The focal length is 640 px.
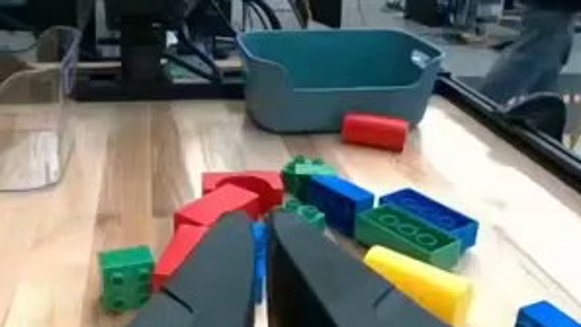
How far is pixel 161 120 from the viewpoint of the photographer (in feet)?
2.24

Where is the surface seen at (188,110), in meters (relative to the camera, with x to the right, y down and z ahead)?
(-0.117, -0.060, 0.713)

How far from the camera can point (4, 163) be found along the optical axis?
500 mm

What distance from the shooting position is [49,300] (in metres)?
0.38

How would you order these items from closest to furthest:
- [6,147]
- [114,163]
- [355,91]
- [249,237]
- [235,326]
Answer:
[235,326] → [249,237] → [6,147] → [114,163] → [355,91]

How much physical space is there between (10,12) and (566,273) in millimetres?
994

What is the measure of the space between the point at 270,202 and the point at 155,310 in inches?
16.39

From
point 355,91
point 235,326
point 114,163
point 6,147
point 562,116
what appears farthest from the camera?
point 562,116

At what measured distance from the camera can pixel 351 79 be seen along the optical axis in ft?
2.60

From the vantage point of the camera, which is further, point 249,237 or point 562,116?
point 562,116

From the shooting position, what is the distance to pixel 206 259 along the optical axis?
0.277ft

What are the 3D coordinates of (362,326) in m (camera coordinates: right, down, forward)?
(0.007, 0.017, 0.069)

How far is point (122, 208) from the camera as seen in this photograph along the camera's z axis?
49.5 cm

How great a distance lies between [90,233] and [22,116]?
0.373ft

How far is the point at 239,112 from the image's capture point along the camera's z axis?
716 mm

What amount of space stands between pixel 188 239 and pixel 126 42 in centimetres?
39.6

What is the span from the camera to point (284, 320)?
0.286ft

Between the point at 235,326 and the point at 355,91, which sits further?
the point at 355,91

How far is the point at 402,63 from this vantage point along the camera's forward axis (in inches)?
30.64

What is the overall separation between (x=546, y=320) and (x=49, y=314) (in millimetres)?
275

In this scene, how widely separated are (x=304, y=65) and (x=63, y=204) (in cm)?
37.5

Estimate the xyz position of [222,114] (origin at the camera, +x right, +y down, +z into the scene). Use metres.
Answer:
(-0.079, -0.055, 0.713)
